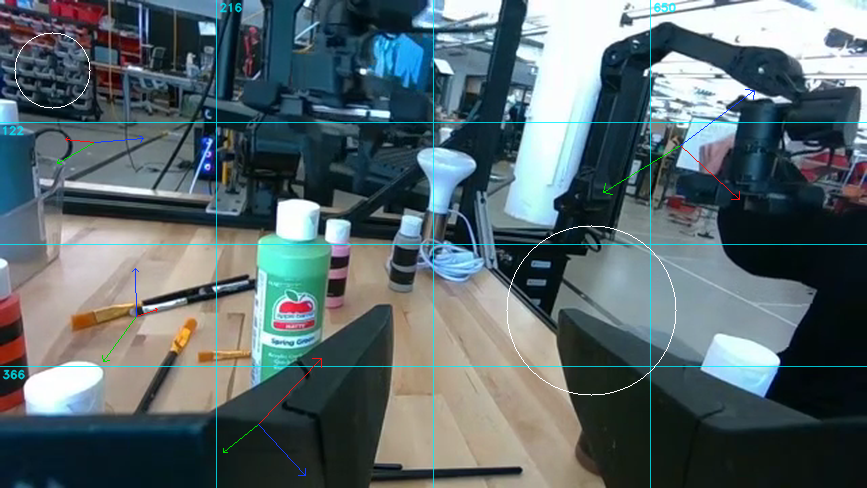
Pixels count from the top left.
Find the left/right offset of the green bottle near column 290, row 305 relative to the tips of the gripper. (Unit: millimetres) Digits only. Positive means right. -111
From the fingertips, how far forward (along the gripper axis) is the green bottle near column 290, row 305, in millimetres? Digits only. 170
